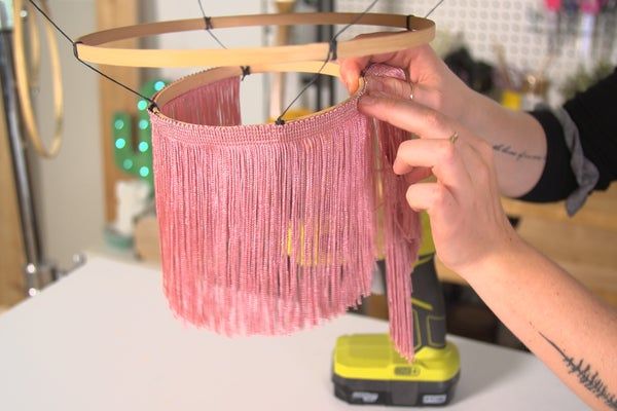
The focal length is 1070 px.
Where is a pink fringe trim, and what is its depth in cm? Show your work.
Pixel: (279, 215)
Opposite edges: (153, 165), (410, 268)
Apparent span = √((410 - 153)² + (268 - 165)²) = 277 px
Real span ≈ 21.7 cm
Distance = focal length × real span / apparent span = 1070 × 21.7 / 277 = 83.8 cm
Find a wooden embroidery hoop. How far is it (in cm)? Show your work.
Pixel: (253, 55)
Opposite edges: (74, 49), (432, 31)
Apparent span = √((432 - 74)² + (49 - 31)²) = 358 px
Real span ≈ 26.3 cm
Distance = focal length × real span / apparent span = 1070 × 26.3 / 358 = 78.6 cm
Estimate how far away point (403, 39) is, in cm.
81.0
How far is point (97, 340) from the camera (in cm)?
110.2
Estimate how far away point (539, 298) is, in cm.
86.1
